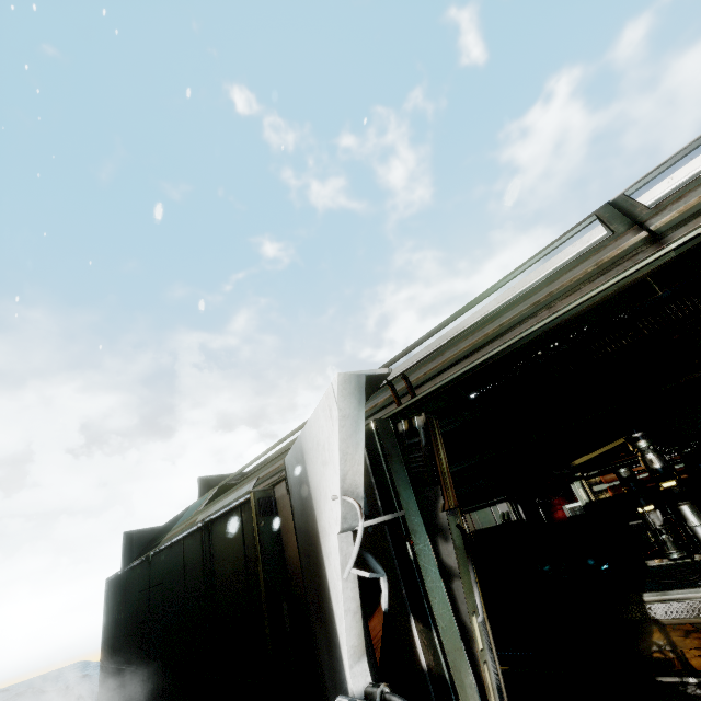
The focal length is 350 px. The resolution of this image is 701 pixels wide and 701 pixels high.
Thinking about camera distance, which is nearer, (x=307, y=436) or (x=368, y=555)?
(x=368, y=555)

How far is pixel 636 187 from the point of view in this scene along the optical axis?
2.39 meters

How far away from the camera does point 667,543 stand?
6.13 m

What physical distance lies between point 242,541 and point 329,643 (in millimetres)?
1747

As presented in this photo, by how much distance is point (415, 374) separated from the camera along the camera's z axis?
2904 millimetres

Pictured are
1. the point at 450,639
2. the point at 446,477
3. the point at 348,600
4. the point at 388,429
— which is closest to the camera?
the point at 348,600

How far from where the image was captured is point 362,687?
171 cm

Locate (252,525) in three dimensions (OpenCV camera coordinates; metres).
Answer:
(-0.94, 1.68, 3.36)

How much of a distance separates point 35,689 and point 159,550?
11630 mm

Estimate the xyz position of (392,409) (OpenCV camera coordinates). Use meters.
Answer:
(0.32, 0.45, 2.70)

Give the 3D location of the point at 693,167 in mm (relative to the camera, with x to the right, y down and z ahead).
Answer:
(3630, -1939, 3705)

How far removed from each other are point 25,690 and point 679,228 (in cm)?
1819

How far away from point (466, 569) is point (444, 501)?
0.40 metres

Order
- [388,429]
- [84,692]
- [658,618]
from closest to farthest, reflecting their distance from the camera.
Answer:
[388,429], [658,618], [84,692]

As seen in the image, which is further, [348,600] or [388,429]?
[388,429]

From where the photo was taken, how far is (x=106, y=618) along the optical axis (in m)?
7.20

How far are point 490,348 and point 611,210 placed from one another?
1.30m

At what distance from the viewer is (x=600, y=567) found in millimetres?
8359

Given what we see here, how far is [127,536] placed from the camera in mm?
8352

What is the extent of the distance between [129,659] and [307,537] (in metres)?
5.99

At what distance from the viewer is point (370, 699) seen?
5.42 ft

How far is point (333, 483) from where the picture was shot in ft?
5.96
